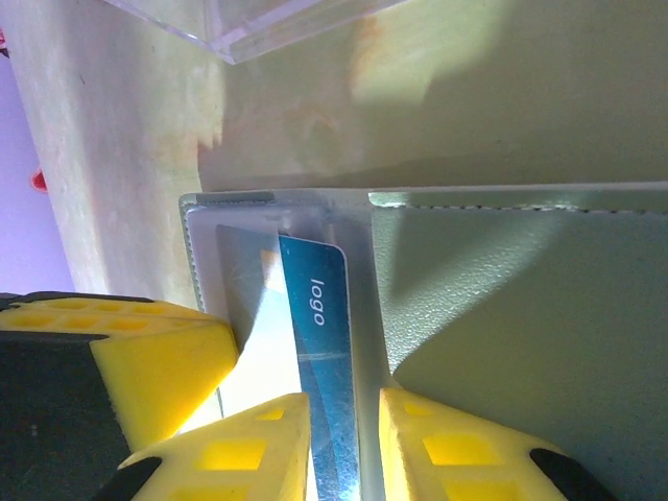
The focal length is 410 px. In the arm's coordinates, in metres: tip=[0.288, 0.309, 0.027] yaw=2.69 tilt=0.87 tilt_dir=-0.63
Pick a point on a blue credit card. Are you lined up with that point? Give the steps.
Blue credit card: at (314, 265)
Where the gripper would land if lowered vertically: (357, 402)
Error right in the image ≈ -0.011 m
Error up in the image ≈ 0.031 m
Image right, in the arm's axes = (cos(yaw), sin(yaw)) = (cos(2.69), sin(2.69)) = (-0.900, 0.436)
Image up, in the arm's axes = (-sin(yaw), cos(yaw)) = (-0.436, -0.900)
Move = error right × image right + error up × image up = -0.011 × (-0.900, 0.436) + 0.031 × (-0.436, -0.900) = (-0.004, -0.033) m
Goal = tip + move = (0.288, 0.309) + (-0.004, -0.033) = (0.284, 0.276) m
Length of the move = √((-0.004)² + (-0.033)²) = 0.033 m
Lined up (within 0.02 m)? 0.033 ≥ 0.02, so no
